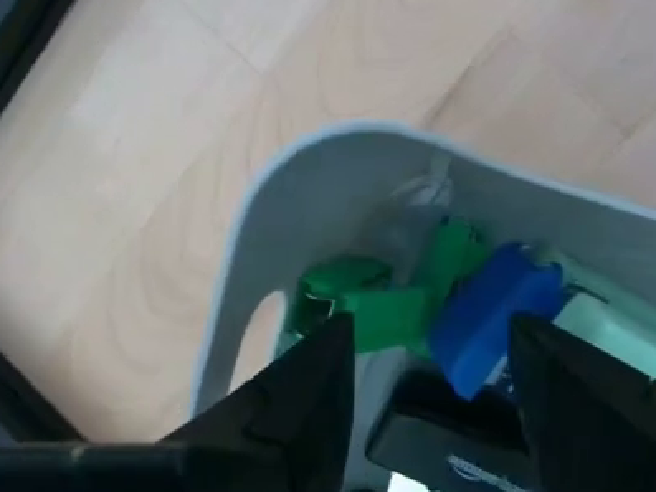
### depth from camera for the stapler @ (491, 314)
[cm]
11.7 centimetres.

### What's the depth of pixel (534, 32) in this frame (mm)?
145 millimetres.

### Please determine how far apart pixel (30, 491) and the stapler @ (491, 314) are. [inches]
3.8 inches.

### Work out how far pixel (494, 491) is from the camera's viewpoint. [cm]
13.1 centimetres.

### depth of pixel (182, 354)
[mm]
192 millimetres.

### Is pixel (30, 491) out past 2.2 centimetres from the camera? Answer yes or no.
Yes.

